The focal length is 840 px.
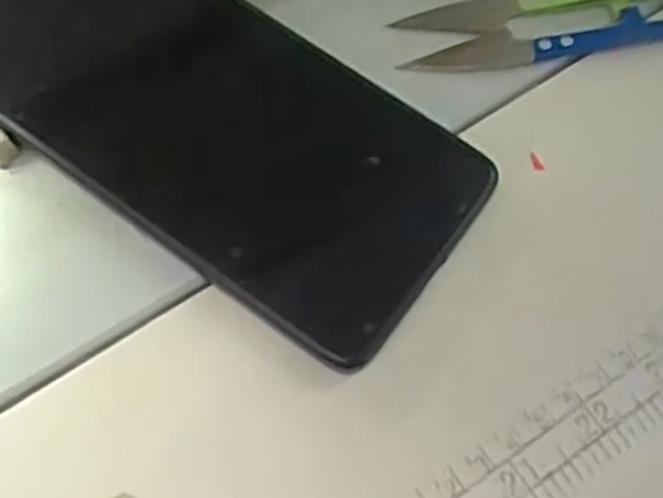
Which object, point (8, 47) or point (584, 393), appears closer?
point (584, 393)

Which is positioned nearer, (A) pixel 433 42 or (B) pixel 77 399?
(B) pixel 77 399

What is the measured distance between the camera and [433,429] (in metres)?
0.23

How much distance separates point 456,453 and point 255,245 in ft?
0.26

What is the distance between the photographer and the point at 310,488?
0.22 meters

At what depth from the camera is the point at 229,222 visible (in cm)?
23.5

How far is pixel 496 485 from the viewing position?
222mm

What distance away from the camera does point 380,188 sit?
0.24 metres

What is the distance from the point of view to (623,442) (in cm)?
22.6

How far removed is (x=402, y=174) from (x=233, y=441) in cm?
8.8

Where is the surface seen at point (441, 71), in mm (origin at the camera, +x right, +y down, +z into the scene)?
(35, -56, 265)

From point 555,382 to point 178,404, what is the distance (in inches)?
4.07

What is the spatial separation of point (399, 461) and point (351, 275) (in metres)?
0.05

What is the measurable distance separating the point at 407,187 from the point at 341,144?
0.02 metres

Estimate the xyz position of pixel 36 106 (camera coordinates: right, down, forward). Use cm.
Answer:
(-8.6, -4.2, 24.6)

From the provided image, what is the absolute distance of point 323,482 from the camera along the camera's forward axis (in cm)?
22.1

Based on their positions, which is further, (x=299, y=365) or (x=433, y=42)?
(x=433, y=42)

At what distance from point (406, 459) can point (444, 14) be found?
0.465 feet

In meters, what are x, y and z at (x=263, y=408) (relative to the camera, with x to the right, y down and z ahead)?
(-0.018, 0.043, 0.226)

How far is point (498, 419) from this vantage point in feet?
0.75

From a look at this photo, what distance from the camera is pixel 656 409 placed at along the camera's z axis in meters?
0.23
